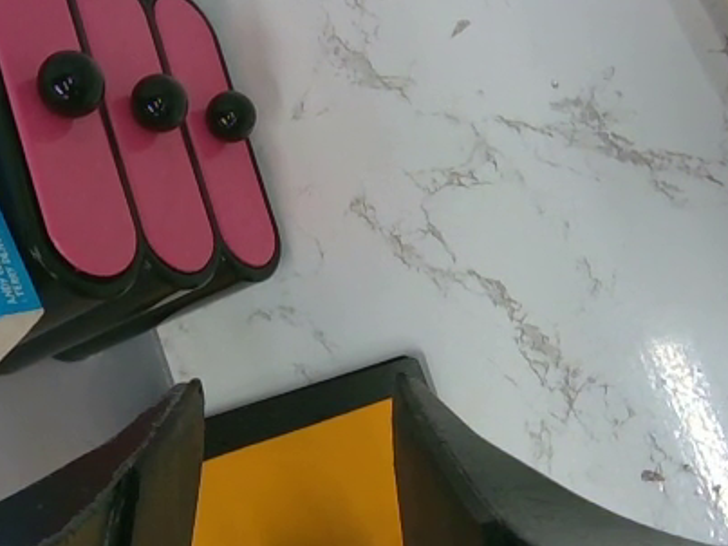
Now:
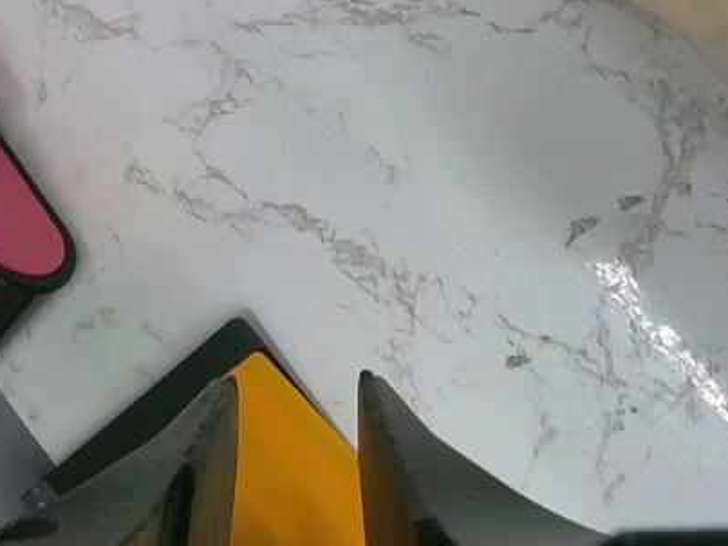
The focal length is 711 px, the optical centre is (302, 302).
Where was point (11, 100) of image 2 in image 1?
[268, 108]
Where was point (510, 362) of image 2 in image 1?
[645, 475]
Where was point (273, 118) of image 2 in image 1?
[504, 205]
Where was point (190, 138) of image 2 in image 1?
[422, 195]
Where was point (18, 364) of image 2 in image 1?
[186, 325]
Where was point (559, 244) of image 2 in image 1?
[726, 394]
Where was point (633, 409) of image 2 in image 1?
out of view
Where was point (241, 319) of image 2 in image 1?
[412, 357]
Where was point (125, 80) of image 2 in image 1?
[380, 128]
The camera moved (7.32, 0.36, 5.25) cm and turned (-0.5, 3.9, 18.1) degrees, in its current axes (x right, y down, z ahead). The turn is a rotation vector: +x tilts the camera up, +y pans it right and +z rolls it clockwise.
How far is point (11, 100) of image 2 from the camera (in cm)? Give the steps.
In image 1: (268, 108)
Lens distortion: small
Without the rotation = (268, 108) rotated by (0.5, -3.9, -18.1) degrees = (160, 128)
Disparity in x = 160 - 11 = 149 px
Pixels from centre = 160 - 302 = -142 px
Depth = (focal length * move right - pixels from centre * move ahead) / disparity = (711 * 7.32 - (-142) * 5.25) / 149 = (5204.52 - (-745.5)) / 149 = 5950.02 / 149 = 39.9 cm
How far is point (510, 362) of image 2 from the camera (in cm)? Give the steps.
In image 1: (645, 475)
Lens distortion: small
Without the rotation = (645, 475) rotated by (0.5, -3.9, -18.1) degrees = (622, 359)
Disparity in x = 622 - 510 = 112 px
Pixels from centre = 622 - 302 = 320 px
Depth = (focal length * move right - pixels from centre * move ahead) / disparity = (711 * 7.32 - 320 * 5.25) / 112 = (5204.52 - 1680) / 112 = 3524.52 / 112 = 31.5 cm
